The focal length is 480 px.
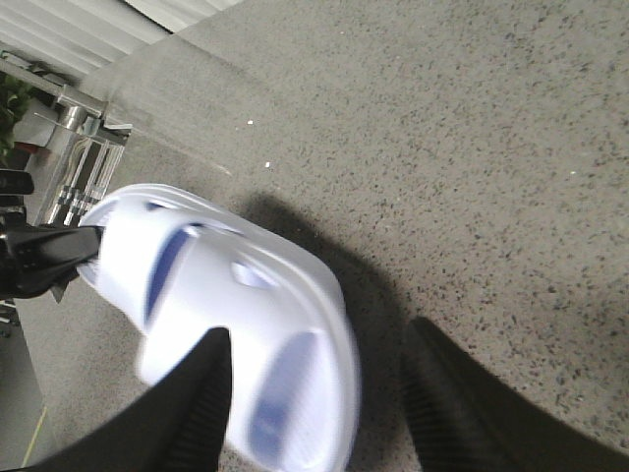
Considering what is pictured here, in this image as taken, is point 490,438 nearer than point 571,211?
Yes

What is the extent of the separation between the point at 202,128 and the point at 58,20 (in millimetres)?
680

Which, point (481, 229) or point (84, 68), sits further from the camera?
point (84, 68)

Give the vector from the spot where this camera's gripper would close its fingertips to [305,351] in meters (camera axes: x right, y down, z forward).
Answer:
(-0.007, 0.029, 0.117)

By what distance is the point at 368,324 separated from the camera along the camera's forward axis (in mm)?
294

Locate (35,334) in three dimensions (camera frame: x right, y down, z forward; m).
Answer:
(-0.513, 0.198, 0.883)

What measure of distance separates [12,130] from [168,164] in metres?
1.10

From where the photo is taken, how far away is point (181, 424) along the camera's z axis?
0.07m

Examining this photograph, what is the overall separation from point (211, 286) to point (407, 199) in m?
0.13

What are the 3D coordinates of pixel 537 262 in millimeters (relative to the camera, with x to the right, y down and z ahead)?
(104, 17, 229)

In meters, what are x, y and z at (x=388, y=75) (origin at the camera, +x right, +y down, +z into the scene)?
(0.053, -0.114, 0.364)

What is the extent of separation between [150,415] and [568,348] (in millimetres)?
187

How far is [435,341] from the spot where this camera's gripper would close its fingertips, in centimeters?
3.1

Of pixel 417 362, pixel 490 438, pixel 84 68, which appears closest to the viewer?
pixel 490 438

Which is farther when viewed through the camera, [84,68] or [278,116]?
[84,68]

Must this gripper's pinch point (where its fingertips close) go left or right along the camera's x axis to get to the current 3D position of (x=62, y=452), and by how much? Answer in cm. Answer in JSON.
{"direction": "left", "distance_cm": 3.6}

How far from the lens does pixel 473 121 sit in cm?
28.8

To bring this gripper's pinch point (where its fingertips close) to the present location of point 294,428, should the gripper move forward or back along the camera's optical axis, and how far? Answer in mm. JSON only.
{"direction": "forward", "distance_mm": 115}

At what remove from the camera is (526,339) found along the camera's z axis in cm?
22.1

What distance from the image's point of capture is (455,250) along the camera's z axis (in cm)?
26.6

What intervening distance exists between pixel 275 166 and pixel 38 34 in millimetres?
1105

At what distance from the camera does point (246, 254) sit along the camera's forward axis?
27.4 centimetres

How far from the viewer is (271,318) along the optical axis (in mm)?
240

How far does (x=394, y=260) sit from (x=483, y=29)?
157 millimetres

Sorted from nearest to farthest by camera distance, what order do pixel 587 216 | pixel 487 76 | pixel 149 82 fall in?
pixel 587 216, pixel 487 76, pixel 149 82

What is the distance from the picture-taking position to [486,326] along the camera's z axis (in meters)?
0.24

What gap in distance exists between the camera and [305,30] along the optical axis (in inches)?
19.39
